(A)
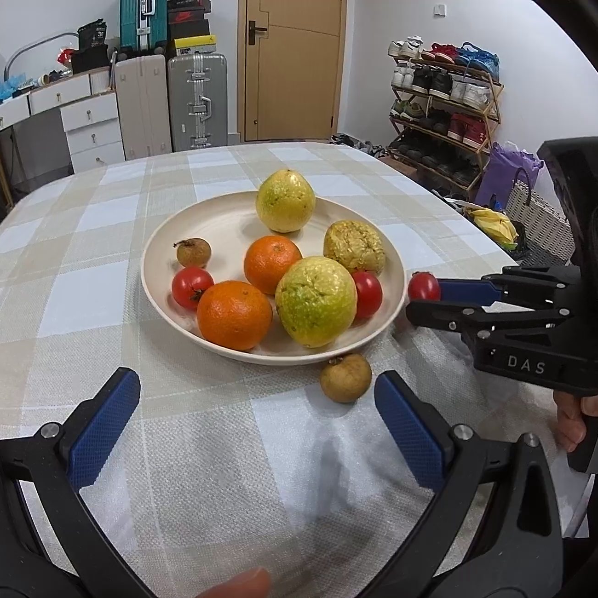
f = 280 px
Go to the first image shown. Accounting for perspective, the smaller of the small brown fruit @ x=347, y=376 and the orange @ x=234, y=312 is the small brown fruit.
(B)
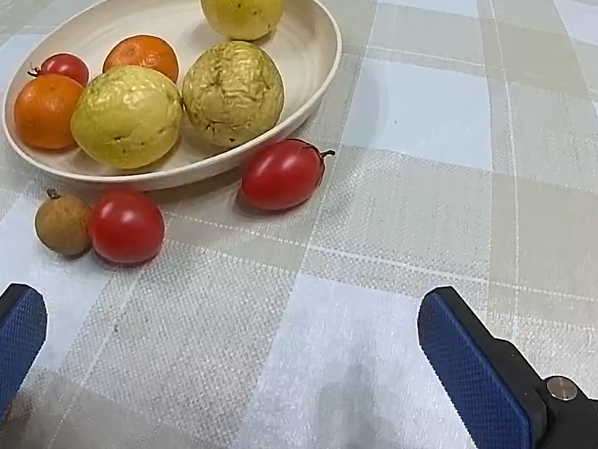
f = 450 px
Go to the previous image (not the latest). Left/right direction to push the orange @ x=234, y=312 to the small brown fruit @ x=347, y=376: right.
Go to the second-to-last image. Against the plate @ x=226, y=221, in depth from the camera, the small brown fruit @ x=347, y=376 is closer.
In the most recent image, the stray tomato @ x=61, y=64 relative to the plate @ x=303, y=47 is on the left.
